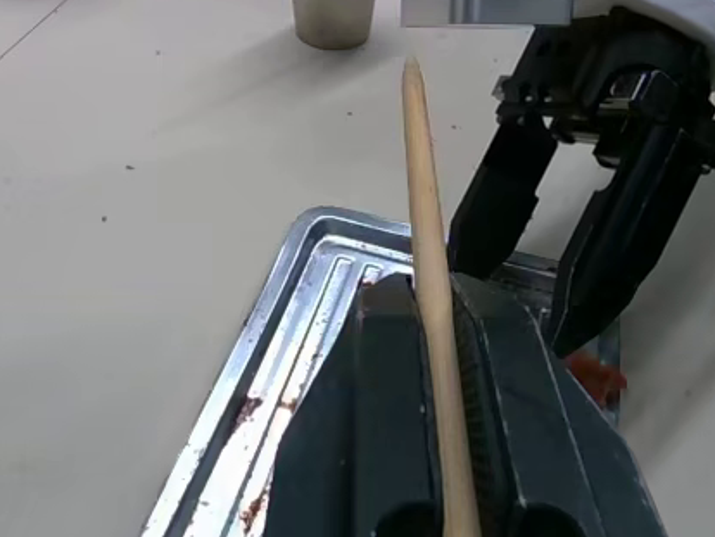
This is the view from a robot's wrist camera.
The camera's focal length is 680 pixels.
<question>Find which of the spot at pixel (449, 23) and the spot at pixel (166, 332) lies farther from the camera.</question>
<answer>spot at pixel (166, 332)</answer>
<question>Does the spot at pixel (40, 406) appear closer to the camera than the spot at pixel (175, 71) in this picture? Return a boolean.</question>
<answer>true</answer>
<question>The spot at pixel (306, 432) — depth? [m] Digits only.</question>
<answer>0.066</answer>
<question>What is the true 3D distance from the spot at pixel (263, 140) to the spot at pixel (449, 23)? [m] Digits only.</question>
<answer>0.172</answer>
